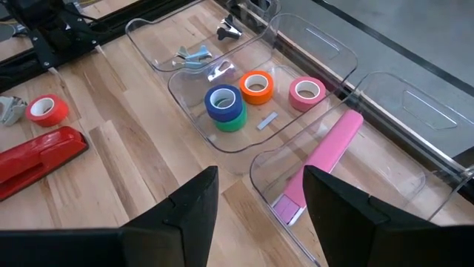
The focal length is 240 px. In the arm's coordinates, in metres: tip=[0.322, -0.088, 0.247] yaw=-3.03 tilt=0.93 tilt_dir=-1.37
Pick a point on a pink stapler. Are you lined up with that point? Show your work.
Pink stapler: at (325, 151)
Spot straight below the gripper: (270, 249)
Gap right in the picture ≈ 0.078 m
Gap up in the picture ≈ 0.106 m
Picture right, in the arm's axes = (cos(yaw), sin(yaw)) = (cos(-3.03), sin(-3.03)) = (-0.994, -0.111)
Picture up, in the arm's axes = (-sin(yaw), cos(yaw)) = (0.111, -0.994)
Move = gap right · picture right + gap up · picture up = 0.078 · (-0.994, -0.111) + 0.106 · (0.111, -0.994) = (-0.066, -0.114) m
Goal = tip + move = (0.322, -0.088) + (-0.066, -0.114) = (0.256, -0.202) m
Length of the move = √((-0.066)² + (-0.114)²) = 0.132 m
Lined up (within 0.02 m)? 0.132 ≥ 0.02, so no
